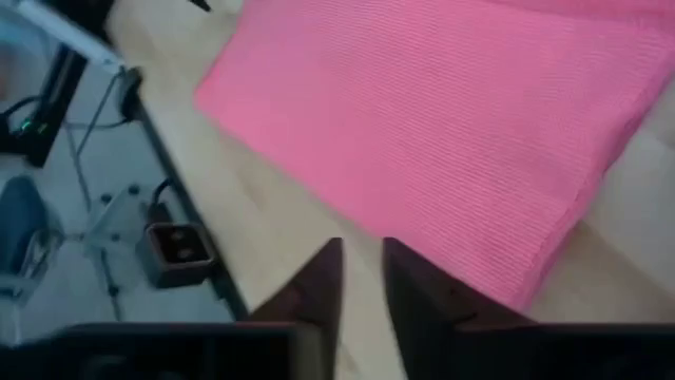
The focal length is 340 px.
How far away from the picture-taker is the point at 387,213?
19.7 cm

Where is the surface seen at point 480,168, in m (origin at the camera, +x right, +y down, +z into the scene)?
(0.072, -0.012, 0.171)

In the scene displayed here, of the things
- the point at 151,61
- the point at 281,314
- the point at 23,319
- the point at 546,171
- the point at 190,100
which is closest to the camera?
the point at 281,314

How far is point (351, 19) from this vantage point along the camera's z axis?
0.233 m

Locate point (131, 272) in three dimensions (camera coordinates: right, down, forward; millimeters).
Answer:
(-1188, 471, 1976)

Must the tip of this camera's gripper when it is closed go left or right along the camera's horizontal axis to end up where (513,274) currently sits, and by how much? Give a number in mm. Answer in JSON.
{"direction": "right", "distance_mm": 71}

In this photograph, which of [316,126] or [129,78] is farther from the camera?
[129,78]

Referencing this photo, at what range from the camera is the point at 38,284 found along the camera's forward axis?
1688 millimetres

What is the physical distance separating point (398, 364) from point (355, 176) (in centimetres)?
14.5

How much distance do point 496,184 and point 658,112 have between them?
0.065 metres

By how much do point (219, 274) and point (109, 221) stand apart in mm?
2255

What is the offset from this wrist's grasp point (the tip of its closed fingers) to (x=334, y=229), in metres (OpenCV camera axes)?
(-0.011, 0.005, 0.108)

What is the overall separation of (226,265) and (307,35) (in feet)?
0.633

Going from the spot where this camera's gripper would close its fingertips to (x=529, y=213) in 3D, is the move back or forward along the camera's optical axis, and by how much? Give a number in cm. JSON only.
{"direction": "forward", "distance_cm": 4.6}

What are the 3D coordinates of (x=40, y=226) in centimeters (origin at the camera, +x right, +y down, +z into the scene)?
(-138.1, 16.2, 158.5)

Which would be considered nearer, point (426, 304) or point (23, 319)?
point (426, 304)

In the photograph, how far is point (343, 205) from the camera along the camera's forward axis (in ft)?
0.709

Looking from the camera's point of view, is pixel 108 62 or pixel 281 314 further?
pixel 108 62

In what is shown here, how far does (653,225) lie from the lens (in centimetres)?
13.0

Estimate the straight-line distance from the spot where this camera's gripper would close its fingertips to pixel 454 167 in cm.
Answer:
9.2

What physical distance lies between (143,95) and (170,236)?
0.728 ft

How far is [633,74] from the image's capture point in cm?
14.0

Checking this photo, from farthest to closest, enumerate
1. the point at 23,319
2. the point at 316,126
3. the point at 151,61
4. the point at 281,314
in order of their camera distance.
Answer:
1. the point at 23,319
2. the point at 151,61
3. the point at 316,126
4. the point at 281,314

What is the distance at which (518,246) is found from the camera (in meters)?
0.156

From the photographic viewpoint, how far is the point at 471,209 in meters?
0.170

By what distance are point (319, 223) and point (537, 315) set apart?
130 mm

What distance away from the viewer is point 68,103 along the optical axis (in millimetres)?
536
